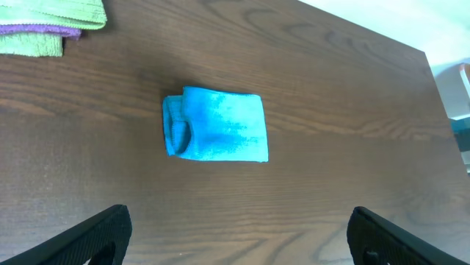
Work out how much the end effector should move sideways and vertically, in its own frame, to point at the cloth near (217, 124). Left 28 mm, then down 70 mm.
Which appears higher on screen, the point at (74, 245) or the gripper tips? The gripper tips.
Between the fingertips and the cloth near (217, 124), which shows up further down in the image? The fingertips.
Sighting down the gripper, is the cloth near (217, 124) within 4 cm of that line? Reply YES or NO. NO.
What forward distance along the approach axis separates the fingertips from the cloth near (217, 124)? 245 mm.
